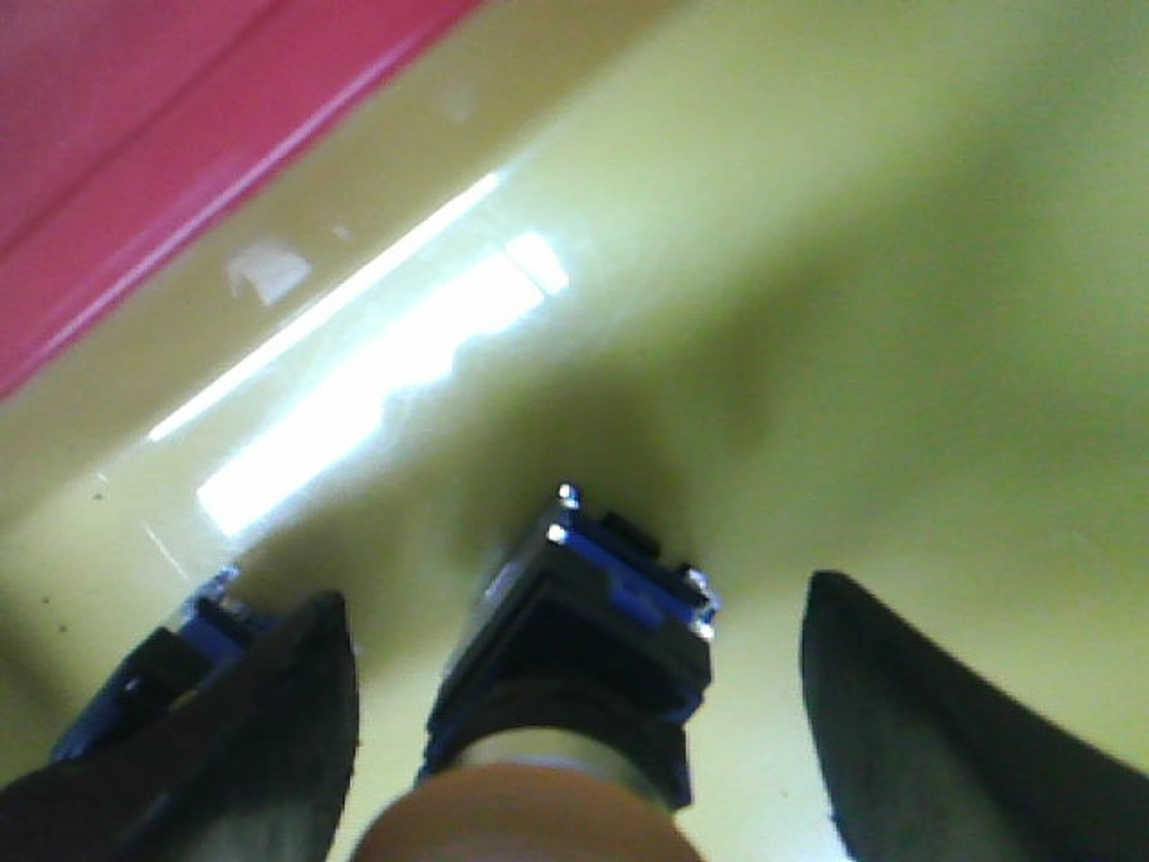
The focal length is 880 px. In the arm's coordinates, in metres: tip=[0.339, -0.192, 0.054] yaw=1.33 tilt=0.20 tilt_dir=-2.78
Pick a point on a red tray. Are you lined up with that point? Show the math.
Red tray: at (126, 146)
Where the gripper would land: (591, 653)
Offset right in the image: about -0.076 m
Offset up in the image: about 0.069 m
Image right, in the arm's axes = (cos(yaw), sin(yaw)) = (cos(1.33), sin(1.33)) = (0.238, 0.971)
Image up, in the arm's axes = (-sin(yaw), cos(yaw)) = (-0.971, 0.238)
Move = offset right * image right + offset up * image up = -0.076 * (0.238, 0.971) + 0.069 * (-0.971, 0.238) = (-0.085, -0.057) m
Target = tip + move = (0.339, -0.192) + (-0.085, -0.057) = (0.254, -0.249) m
Length of the move = sqrt((-0.085)^2 + (-0.057)^2) = 0.102 m
Lined up (within 0.02 m)? 0.102 >= 0.02, so no
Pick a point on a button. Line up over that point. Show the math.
Button: at (600, 620)
Where the gripper would land: (591, 653)
Offset right in the image: about 0.000 m
Offset up in the image: about 0.002 m
Image right, in the arm's axes = (cos(yaw), sin(yaw)) = (cos(1.33), sin(1.33)) = (0.238, 0.971)
Image up, in the arm's axes = (-sin(yaw), cos(yaw)) = (-0.971, 0.238)
Move = offset right * image right + offset up * image up = 0.000 * (0.238, 0.971) + 0.002 * (-0.971, 0.238) = (-0.002, 0.000) m
Target = tip + move = (0.339, -0.192) + (-0.002, 0.000) = (0.337, -0.192) m
Length of the move = sqrt((-0.002)^2 + 0.000^2) = 0.002 m
Lined up before moving (within 0.02 m)? 0.002 < 0.02, so yes
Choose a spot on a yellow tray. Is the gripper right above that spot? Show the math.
Yellow tray: at (862, 324)
Where the gripper would land: (591, 653)
Offset right in the image: about 0.040 m
Offset up in the image: about 0.039 m
Image right, in the arm's axes = (cos(yaw), sin(yaw)) = (cos(1.33), sin(1.33)) = (0.238, 0.971)
Image up, in the arm's axes = (-sin(yaw), cos(yaw)) = (-0.971, 0.238)
Move = offset right * image right + offset up * image up = 0.040 * (0.238, 0.971) + 0.039 * (-0.971, 0.238) = (-0.028, 0.048) m
Target = tip + move = (0.339, -0.192) + (-0.028, 0.048) = (0.311, -0.144) m
Length of the move = sqrt((-0.028)^2 + 0.048^2) = 0.056 m
Lined up (within 0.02 m)? 0.056 >= 0.02, so no
